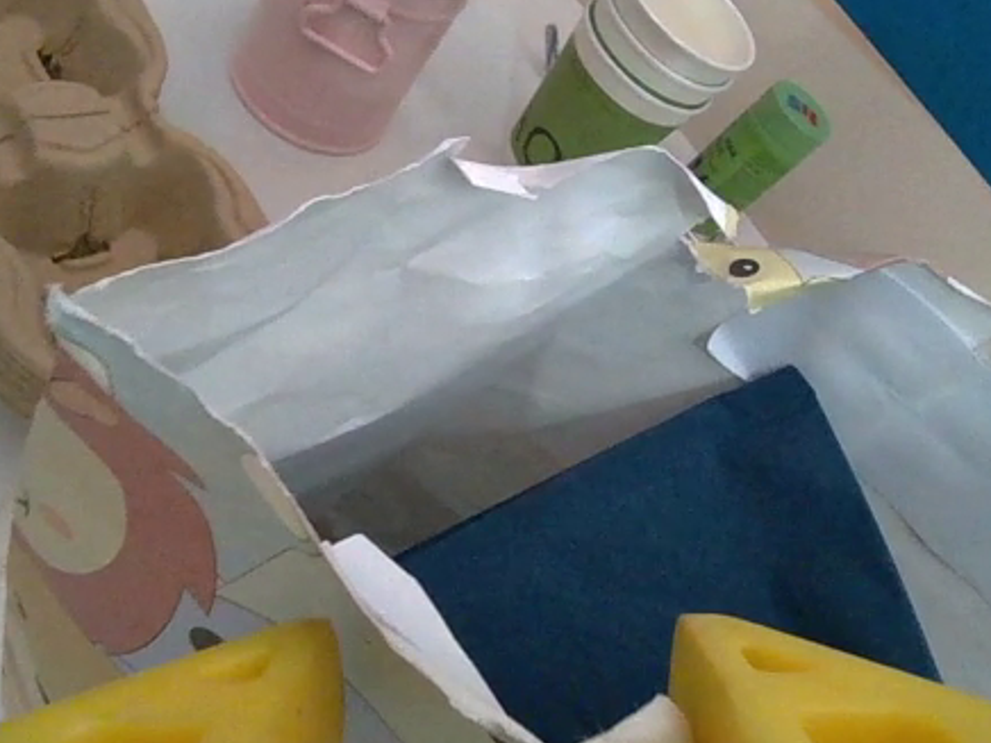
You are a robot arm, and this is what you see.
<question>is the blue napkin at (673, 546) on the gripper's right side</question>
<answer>Yes</answer>
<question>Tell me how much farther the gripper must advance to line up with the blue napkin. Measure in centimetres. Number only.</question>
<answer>9.4</answer>
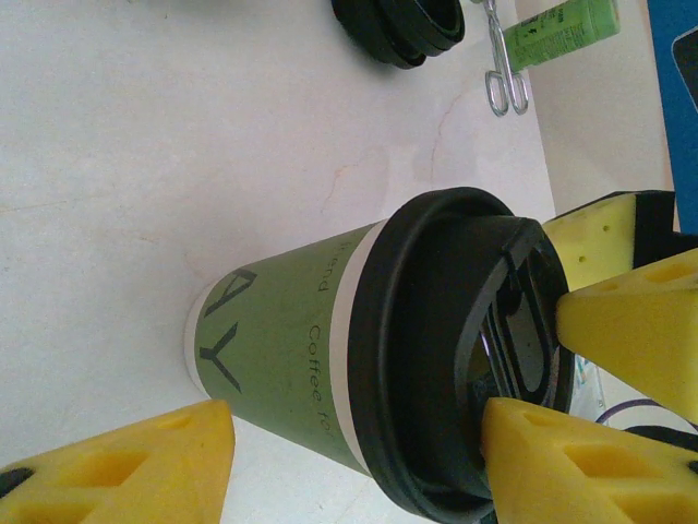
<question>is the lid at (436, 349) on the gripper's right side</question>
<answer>Yes</answer>
